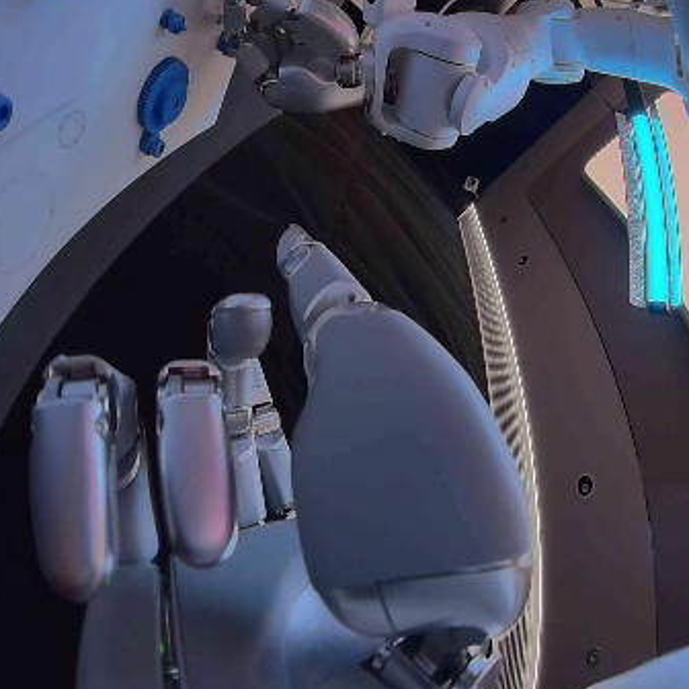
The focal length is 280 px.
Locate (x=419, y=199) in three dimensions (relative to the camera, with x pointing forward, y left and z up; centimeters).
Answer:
(223.3, -65.3, 98.4)

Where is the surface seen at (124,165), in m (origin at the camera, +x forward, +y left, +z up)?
(0.192, 0.206, 0.143)

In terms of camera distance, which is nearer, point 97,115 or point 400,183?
point 97,115

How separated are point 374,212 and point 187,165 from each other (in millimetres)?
1234

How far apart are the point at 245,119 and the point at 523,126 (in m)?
3.398

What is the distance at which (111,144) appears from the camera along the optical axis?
159 mm

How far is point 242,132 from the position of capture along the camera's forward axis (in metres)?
0.501

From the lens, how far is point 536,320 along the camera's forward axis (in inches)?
67.43

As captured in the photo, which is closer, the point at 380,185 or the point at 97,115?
the point at 97,115

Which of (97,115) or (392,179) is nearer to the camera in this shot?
(97,115)

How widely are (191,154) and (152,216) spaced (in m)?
0.096

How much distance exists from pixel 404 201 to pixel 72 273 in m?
2.021

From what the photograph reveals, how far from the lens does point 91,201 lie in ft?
0.557

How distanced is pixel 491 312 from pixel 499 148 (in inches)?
71.35

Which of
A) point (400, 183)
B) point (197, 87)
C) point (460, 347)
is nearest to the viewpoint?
point (197, 87)

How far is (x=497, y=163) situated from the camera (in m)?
2.790

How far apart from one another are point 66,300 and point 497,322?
7.634ft

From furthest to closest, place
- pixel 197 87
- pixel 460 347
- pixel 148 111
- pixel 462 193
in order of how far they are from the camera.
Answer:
pixel 462 193
pixel 460 347
pixel 197 87
pixel 148 111

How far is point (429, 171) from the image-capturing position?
2982 millimetres

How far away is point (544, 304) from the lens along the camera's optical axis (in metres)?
1.705

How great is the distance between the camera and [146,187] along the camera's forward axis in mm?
271

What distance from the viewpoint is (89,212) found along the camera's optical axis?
0.568ft

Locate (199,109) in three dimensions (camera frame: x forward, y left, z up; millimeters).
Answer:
(273, 174, 241)
